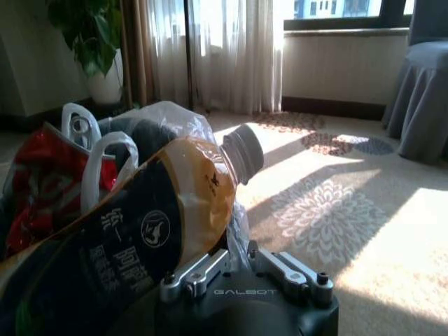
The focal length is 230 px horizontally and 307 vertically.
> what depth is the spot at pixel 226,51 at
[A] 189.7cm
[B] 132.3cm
A
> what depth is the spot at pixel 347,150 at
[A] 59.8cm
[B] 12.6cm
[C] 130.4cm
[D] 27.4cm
C
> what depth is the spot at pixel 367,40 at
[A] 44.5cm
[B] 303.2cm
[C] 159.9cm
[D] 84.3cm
C
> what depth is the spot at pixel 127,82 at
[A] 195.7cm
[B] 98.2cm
A
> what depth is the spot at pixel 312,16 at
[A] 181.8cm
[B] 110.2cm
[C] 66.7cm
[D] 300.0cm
A
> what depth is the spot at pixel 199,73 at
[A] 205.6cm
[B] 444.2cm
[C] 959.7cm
A
